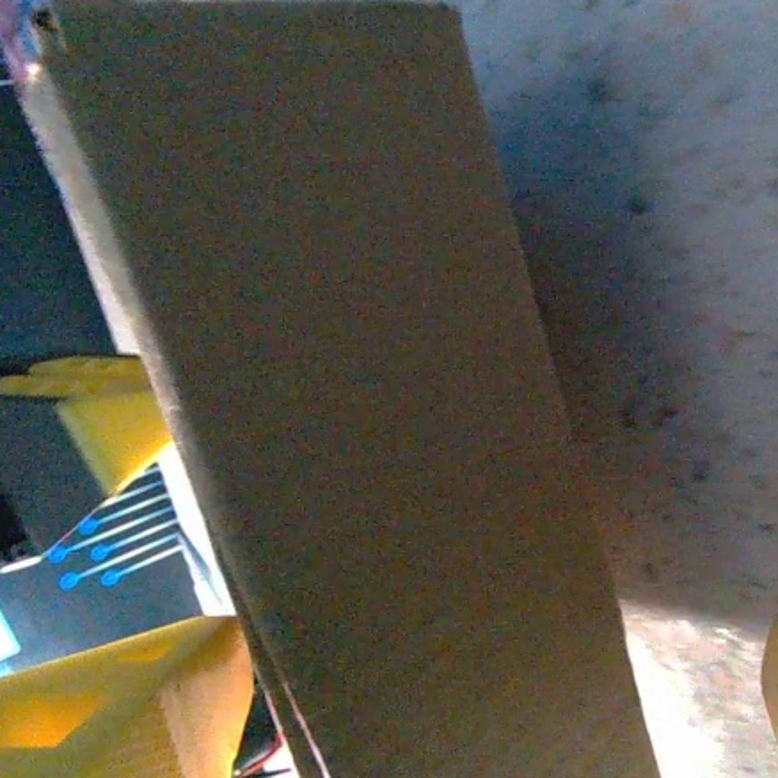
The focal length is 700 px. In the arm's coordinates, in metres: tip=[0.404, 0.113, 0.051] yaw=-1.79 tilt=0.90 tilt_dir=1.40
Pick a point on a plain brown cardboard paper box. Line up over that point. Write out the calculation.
Plain brown cardboard paper box: pixel (276, 171)
Where the gripper would land: (505, 650)
Error right in the picture: about -0.018 m
Error up in the picture: about 0.062 m
Picture right, in the arm's axes = (cos(yaw), sin(yaw)) = (cos(-1.79), sin(-1.79)) = (-0.217, -0.976)
Picture up, in the arm's axes = (-sin(yaw), cos(yaw)) = (0.976, -0.217)
Move = error right * picture right + error up * picture up = -0.018 * (-0.217, -0.976) + 0.062 * (0.976, -0.217) = (0.064, 0.004) m
Target = tip + move = (0.404, 0.113) + (0.064, 0.004) = (0.468, 0.117) m
Length of the move = sqrt(0.064^2 + 0.004^2) = 0.064 m
Lined up before the move (within 0.02 m)? 0.064 >= 0.02, so no
